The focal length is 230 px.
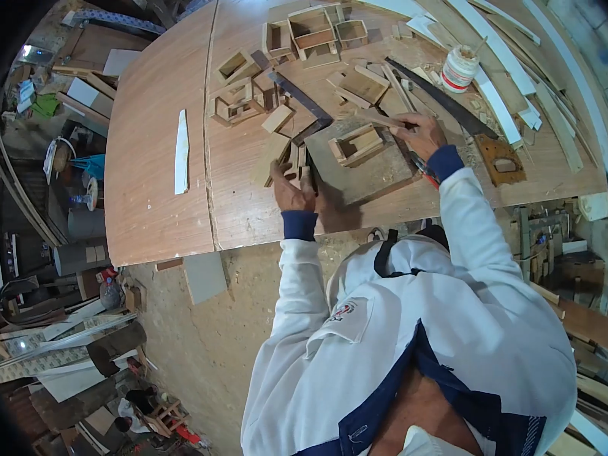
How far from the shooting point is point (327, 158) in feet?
1.662

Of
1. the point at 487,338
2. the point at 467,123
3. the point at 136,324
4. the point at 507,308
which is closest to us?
the point at 487,338

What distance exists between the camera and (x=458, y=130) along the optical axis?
1.433ft

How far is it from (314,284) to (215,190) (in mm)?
414

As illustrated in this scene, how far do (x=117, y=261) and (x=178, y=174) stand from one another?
651mm

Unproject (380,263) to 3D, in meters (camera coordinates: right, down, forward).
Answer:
(0.136, 0.063, 0.399)

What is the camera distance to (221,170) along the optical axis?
0.645m

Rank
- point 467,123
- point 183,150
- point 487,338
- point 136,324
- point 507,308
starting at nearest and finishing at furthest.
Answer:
point 487,338 → point 507,308 → point 467,123 → point 183,150 → point 136,324

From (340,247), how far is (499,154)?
1014 mm

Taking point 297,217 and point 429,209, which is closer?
point 297,217

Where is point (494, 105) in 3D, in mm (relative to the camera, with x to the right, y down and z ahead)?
(464, -315, 375)

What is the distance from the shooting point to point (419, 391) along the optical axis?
0.145 meters

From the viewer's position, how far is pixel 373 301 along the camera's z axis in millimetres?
315

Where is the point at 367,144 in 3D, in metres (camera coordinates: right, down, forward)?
(0.130, -0.176, 0.456)

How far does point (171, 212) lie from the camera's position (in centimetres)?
71.4

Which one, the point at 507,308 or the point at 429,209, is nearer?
the point at 507,308

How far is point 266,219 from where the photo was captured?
0.599m

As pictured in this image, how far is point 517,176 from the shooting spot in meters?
0.382

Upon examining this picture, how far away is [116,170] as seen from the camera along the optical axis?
856mm

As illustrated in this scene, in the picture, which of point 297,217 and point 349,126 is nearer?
point 297,217

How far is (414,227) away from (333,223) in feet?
2.765

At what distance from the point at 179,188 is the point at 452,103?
83.6 centimetres

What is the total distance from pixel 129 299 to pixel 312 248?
225.7 cm
